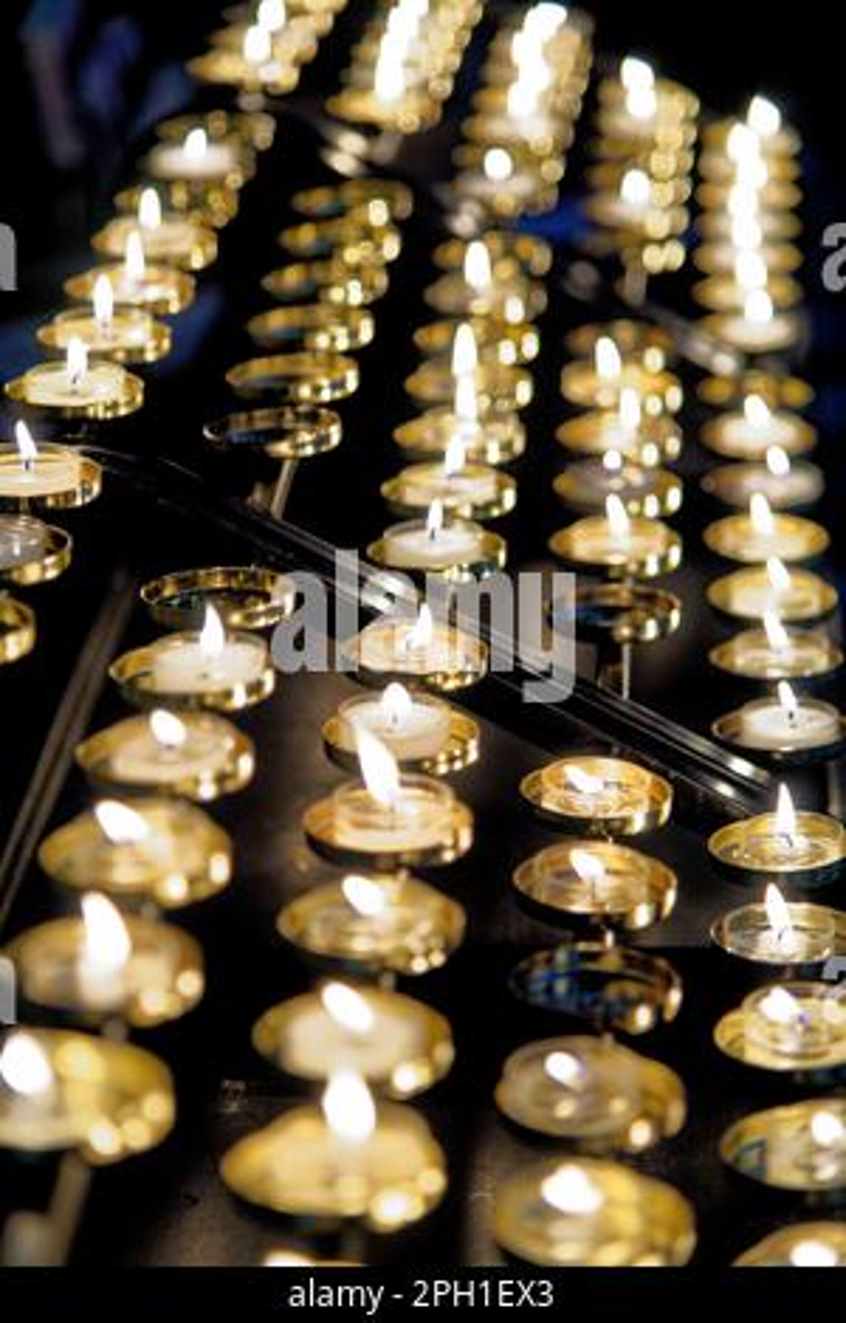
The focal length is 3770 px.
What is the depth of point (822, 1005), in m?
0.958
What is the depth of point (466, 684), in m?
1.060
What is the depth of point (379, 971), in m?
0.912
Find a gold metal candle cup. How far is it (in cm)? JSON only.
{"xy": [322, 1177], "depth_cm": 86.1}
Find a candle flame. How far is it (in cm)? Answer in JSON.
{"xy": [102, 937], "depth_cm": 89.6}
